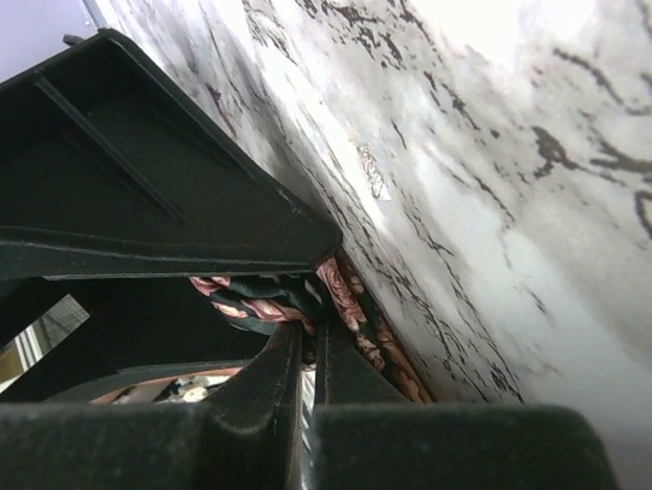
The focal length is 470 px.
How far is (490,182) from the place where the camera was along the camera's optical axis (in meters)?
0.06

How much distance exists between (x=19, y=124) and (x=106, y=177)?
0.076 ft

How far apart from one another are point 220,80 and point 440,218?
11.6 cm

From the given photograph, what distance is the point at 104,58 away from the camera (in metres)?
0.12

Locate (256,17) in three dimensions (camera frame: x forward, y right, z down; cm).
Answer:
(11.0, -1.6, -5.2)

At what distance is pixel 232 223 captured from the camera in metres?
0.12

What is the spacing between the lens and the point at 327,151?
0.10 metres

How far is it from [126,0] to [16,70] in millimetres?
588

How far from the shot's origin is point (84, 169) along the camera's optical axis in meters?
0.12

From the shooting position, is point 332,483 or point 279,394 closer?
point 332,483

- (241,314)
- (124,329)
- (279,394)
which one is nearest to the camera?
(279,394)

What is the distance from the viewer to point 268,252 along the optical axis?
0.12m

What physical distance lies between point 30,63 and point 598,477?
90.7 centimetres

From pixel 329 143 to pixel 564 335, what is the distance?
0.205 ft

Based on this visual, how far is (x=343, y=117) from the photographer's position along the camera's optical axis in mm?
91

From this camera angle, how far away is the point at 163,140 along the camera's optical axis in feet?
0.42

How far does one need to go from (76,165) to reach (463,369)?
10.6cm

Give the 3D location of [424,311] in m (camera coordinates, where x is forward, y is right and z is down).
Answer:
(0.094, 0.020, 0.013)

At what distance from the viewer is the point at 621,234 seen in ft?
0.15

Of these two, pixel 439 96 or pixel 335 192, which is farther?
pixel 335 192

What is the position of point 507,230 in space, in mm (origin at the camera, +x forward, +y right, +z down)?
(61, 24, -2)

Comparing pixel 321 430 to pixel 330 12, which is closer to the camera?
pixel 321 430

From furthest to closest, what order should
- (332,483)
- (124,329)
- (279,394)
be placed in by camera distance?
(124,329) > (279,394) > (332,483)
